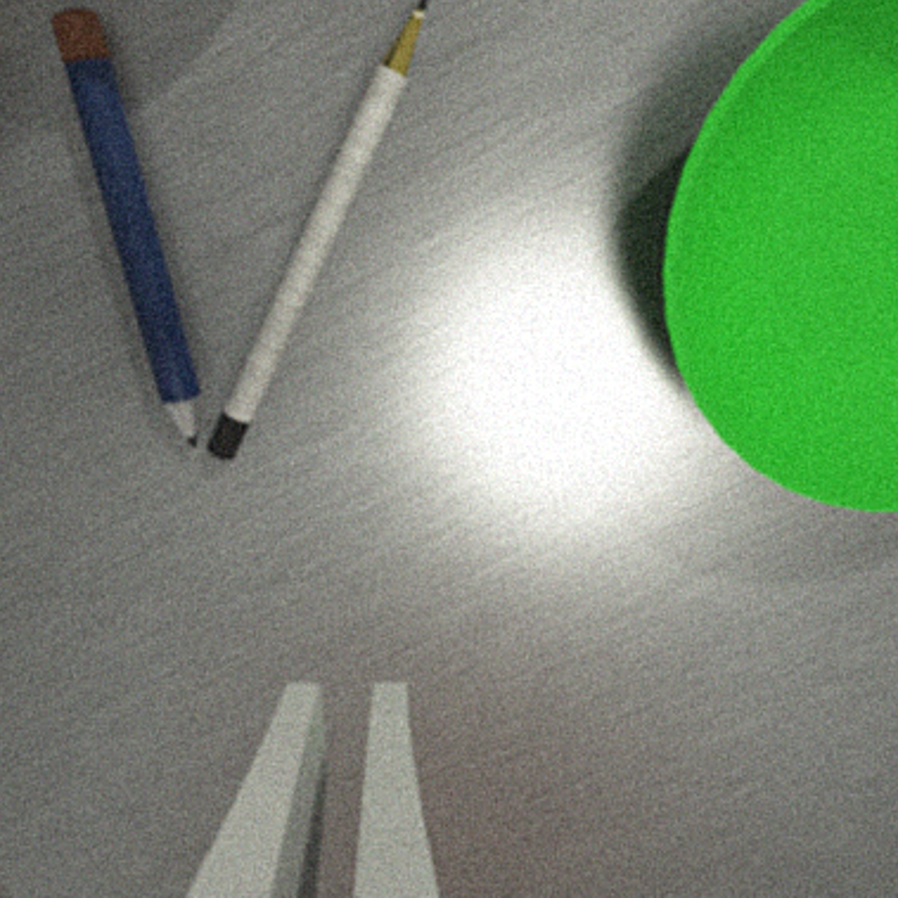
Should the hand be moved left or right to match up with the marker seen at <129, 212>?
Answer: left
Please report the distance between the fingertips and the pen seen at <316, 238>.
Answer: 5.1 inches
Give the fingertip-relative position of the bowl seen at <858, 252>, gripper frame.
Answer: 5.1 inches right; 2.2 inches up; 4.7 inches forward
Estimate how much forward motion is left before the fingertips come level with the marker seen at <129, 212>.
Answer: 4.3 inches
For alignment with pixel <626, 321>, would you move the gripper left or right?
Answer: right
